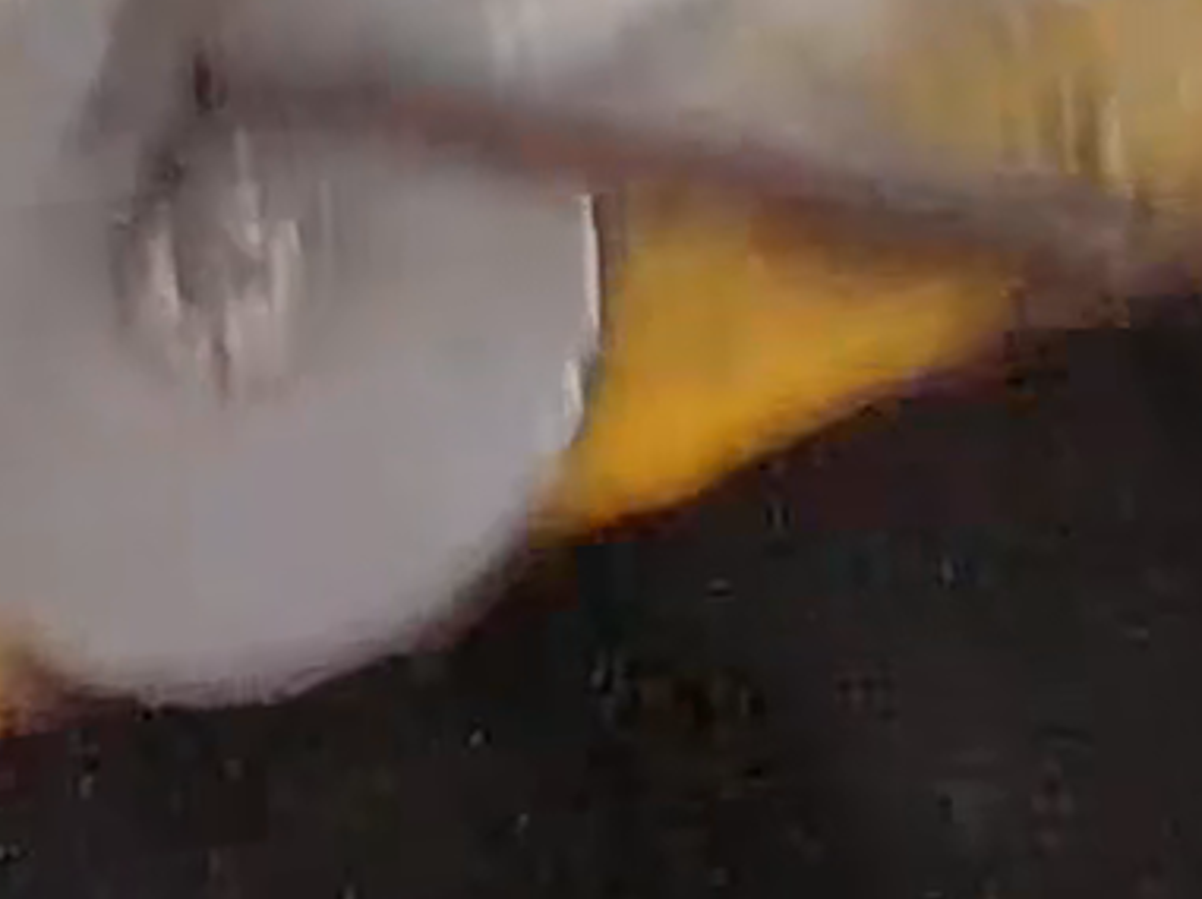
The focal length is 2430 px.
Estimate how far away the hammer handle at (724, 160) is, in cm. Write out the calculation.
Endpoints: (191, 76), (1138, 244)
Real size ≈ 16.2 cm
Size in the image = sqrt((1138 - 191)^2 + (244 - 76)^2) = 962 px
Depth = focal length * real size / size in the image = 2430 * 16.2 / 962 = 40.9 cm
